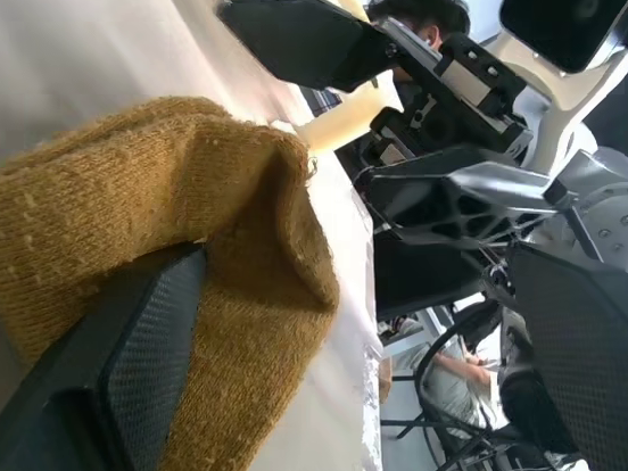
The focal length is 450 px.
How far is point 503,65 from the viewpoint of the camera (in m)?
0.144

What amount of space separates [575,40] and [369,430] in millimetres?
194

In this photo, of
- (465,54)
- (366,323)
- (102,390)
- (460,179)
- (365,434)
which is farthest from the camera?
(366,323)

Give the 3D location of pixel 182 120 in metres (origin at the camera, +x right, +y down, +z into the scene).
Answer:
(-0.025, -0.022, 0.086)

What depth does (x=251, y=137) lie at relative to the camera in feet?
0.308

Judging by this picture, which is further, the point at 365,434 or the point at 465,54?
the point at 365,434

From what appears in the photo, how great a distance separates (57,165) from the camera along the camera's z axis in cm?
6.7

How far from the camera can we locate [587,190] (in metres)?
0.208

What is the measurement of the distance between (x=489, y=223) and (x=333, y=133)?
289 millimetres

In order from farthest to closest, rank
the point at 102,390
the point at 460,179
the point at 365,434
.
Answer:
the point at 365,434 → the point at 460,179 → the point at 102,390

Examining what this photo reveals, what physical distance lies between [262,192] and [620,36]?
10.8cm

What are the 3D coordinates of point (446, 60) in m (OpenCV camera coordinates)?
(0.045, -0.060, 0.149)

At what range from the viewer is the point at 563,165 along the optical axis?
0.155 meters

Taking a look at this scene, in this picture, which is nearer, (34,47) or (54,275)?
(54,275)

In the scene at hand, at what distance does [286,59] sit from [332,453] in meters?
0.151

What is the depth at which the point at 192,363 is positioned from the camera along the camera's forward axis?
0.098 metres

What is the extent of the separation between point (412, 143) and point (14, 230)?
13.1cm

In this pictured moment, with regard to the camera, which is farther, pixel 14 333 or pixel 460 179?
pixel 460 179

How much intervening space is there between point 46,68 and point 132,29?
0.077 m

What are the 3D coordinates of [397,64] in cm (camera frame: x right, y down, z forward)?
(3.2, -6.5, 16.5)

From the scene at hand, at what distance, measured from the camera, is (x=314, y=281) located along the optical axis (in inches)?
4.49

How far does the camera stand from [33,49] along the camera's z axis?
123 millimetres

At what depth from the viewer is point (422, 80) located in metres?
0.154
